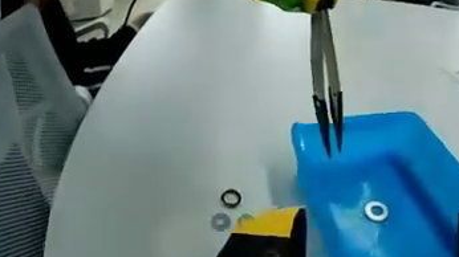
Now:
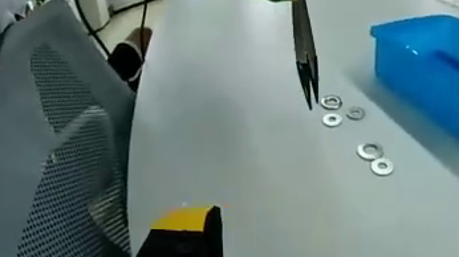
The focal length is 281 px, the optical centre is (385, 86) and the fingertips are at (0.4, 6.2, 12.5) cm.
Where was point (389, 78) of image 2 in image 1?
[306, 190]
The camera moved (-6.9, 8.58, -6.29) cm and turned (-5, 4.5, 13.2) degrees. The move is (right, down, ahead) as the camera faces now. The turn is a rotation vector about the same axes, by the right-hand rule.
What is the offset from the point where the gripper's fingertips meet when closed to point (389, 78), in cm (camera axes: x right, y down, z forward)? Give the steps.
In image 1: (306, 190)
Lens distortion: noticeable, but triangulation still works here
With the camera's turn undone = (306, 190) rotated by (5, -4.5, -13.2) degrees = (308, 183)
Disparity in y = 183 - 78 = 105 px
Pixels from centre = 183 - 86 = 97 px
Depth = (focal length × move down - pixels from centre × move ahead) / disparity = (281 × 8.58 - 97 × (-6.29)) / 105 = (2410.98 - (-610.13)) / 105 = 3021.11 / 105 = 28.8 cm
Right of the camera = (x - centre x) × depth / focal length = (389 - 385) × 28.8 / 281 = 0.4 cm
Down from the camera = (y - centre y) × depth / focal length = (78 - 86) × 28.8 / 281 = -0.8 cm
Offset = (right, down, depth) - fingertips = (0.4, -0.8, 28.8) - (0.4, 6.2, 12.5) = (0.0, -7.0, 16.3) cm
Between the fingers? no
